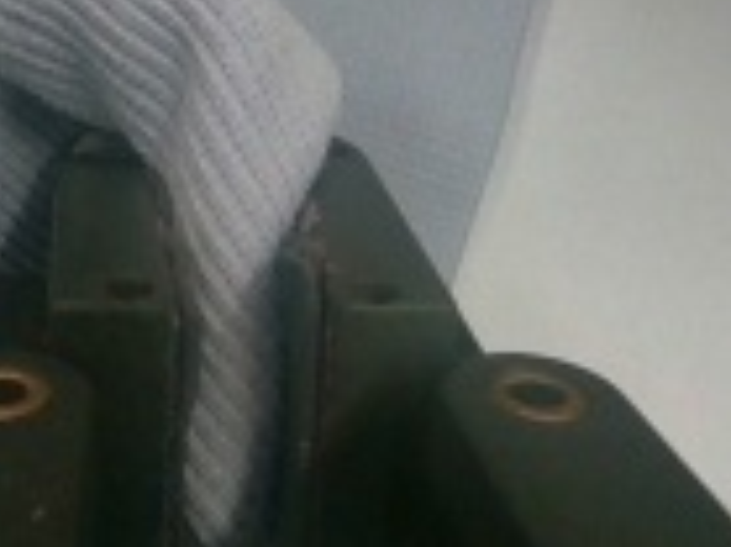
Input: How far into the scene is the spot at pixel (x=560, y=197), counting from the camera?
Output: 15.2 centimeters from the camera.
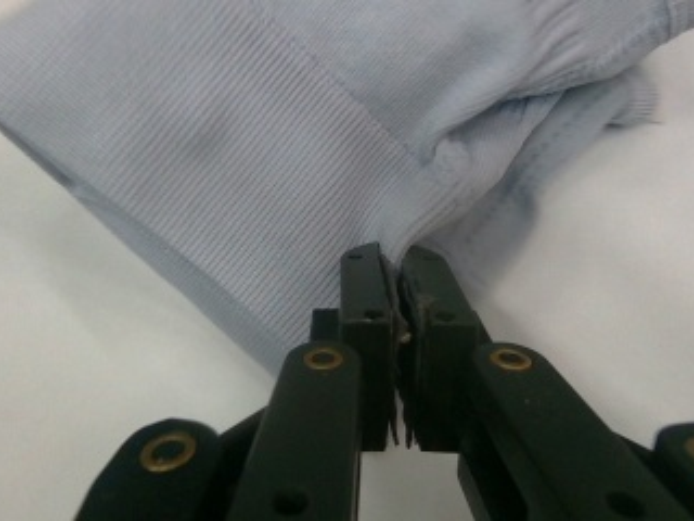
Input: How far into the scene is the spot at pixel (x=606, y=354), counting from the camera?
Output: 12.7 centimeters from the camera.
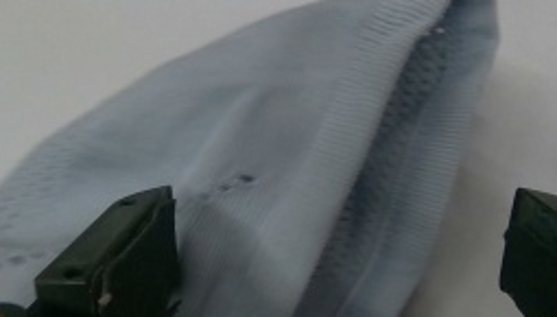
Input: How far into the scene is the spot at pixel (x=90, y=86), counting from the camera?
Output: 19.6 centimeters from the camera.
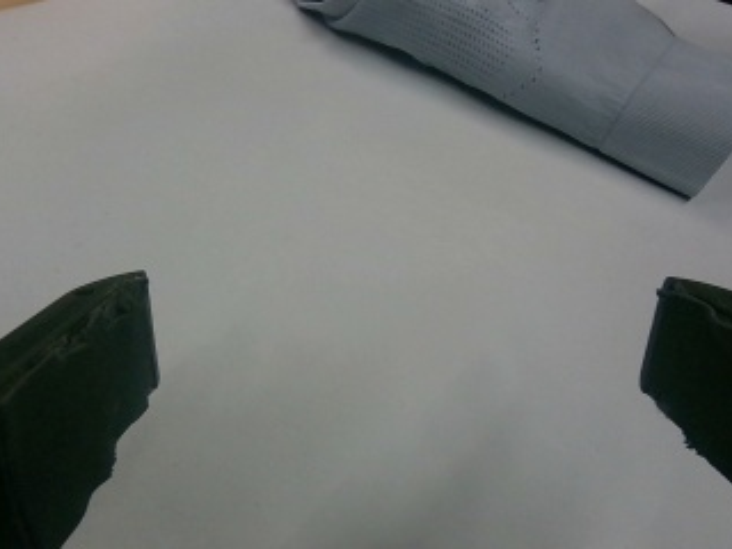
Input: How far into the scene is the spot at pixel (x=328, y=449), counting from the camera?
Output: 15.4 centimeters from the camera.
